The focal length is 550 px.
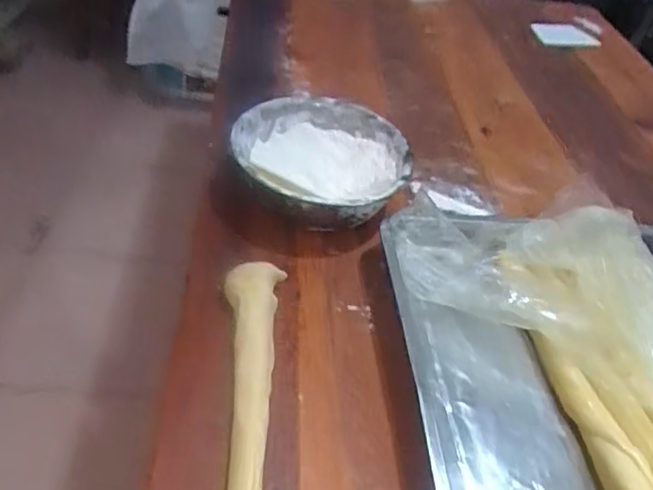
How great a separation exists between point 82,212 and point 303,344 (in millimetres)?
1187

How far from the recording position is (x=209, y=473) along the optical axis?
45.3 centimetres

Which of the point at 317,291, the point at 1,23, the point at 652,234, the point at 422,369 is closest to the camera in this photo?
the point at 422,369

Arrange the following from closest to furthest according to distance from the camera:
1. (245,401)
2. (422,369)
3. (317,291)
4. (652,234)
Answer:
(245,401) → (422,369) → (317,291) → (652,234)

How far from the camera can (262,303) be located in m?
0.562

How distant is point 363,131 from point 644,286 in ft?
1.318

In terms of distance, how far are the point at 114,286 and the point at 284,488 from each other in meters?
1.143

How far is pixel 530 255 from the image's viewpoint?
635 mm

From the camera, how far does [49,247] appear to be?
155.6 cm

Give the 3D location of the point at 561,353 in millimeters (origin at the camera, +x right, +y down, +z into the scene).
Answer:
(233, 108, 553)

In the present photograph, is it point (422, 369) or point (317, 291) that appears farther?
point (317, 291)

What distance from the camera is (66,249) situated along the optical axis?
150.3 cm

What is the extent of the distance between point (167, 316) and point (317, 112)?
76.0 cm

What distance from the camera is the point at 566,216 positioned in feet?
2.065

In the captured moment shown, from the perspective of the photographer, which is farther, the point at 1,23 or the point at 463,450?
the point at 1,23

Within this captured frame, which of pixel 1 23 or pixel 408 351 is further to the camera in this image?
pixel 1 23

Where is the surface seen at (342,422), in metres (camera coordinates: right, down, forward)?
(0.015, 0.163, 0.512)

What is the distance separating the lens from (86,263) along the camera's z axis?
4.951 ft

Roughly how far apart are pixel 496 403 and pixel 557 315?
11.0cm

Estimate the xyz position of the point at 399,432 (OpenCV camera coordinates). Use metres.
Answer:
(0.066, 0.171, 0.507)

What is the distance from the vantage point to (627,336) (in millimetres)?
573

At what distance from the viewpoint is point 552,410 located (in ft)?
1.850

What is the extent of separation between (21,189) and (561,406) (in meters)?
1.482
